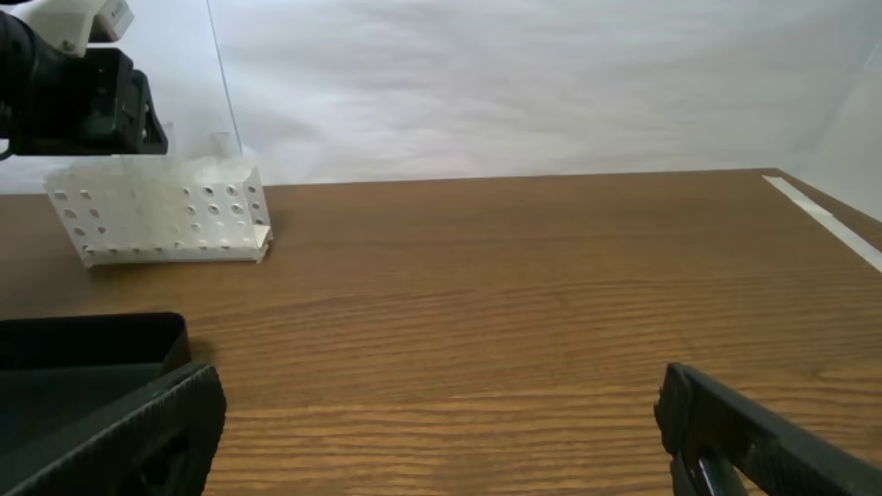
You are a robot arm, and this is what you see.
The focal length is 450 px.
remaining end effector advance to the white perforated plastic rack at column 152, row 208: 287 millimeters
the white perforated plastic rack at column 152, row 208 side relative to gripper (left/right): left
